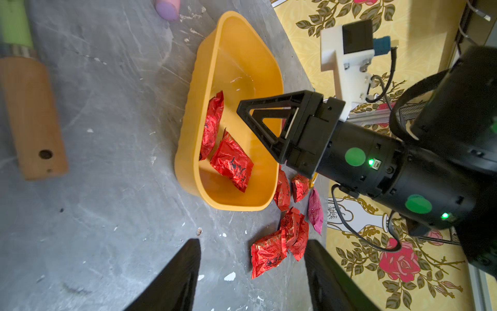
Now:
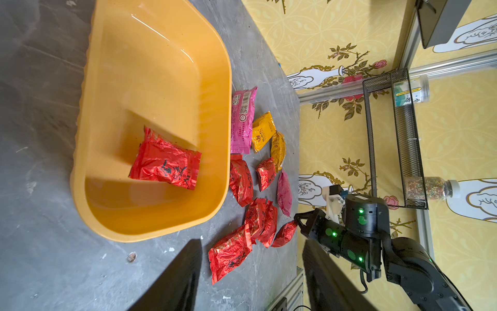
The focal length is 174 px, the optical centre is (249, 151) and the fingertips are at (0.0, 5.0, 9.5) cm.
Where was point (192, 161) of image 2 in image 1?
[248, 167]
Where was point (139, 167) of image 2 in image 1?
[216, 157]
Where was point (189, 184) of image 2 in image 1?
[243, 185]
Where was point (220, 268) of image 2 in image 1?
[259, 265]
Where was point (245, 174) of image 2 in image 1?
[285, 182]
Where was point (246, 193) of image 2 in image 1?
[284, 200]
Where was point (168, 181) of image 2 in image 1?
[231, 175]
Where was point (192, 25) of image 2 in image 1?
[258, 56]
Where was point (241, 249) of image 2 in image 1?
[278, 251]
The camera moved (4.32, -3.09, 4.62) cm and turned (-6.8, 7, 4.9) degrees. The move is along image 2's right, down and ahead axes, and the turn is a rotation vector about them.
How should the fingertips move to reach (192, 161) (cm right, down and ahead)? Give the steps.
In image 1: (248, 167)
Lens distortion: small
Corrected for the turn = (248, 167) rotated by (6.8, -7, -4.9) degrees = (227, 147)
Parallax in x = 227 - 192 = 35 px
Pixels from centre = 227 - 249 = -22 px
Depth = (focal length * move right - pixels from centre * move ahead) / parallax = (174 * 4.32 - (-22) * 4.62) / 35 = (751.68 - (-101.64)) / 35 = 853.32 / 35 = 24.4 cm
Right of the camera = (x - centre x) * depth / focal length = (192 - 249) * 24.4 / 174 = -8.0 cm
Down from the camera = (y - centre y) * depth / focal length = (161 - 151) * 24.4 / 174 = 1.4 cm
From the fingertips = (right, down, depth) - fingertips = (-8.0, 1.4, 24.4) - (0.0, 5.0, 9.5) = (-8.0, -3.6, 14.9) cm
Would the fingertips close on that exact spot? no
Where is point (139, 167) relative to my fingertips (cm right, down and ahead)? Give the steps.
In image 1: (216, 157)
Lens distortion: small
Corrected for the turn = (216, 157) rotated by (6.8, -7, -4.9) degrees = (193, 140)
Parallax in x = 193 - 139 = 54 px
Pixels from centre = 193 - 249 = -56 px
Depth = (focal length * move right - pixels from centre * move ahead) / parallax = (174 * 4.32 - (-56) * 4.62) / 54 = (751.68 - (-258.72)) / 54 = 1010.4 / 54 = 18.7 cm
Right of the camera = (x - centre x) * depth / focal length = (139 - 249) * 18.7 / 174 = -11.8 cm
Down from the camera = (y - centre y) * depth / focal length = (167 - 151) * 18.7 / 174 = 1.7 cm
From the fingertips = (right, down, depth) - fingertips = (-11.8, 1.7, 18.7) - (0.0, 5.0, 9.5) = (-11.8, -3.3, 9.2) cm
Would the fingertips close on that exact spot? no
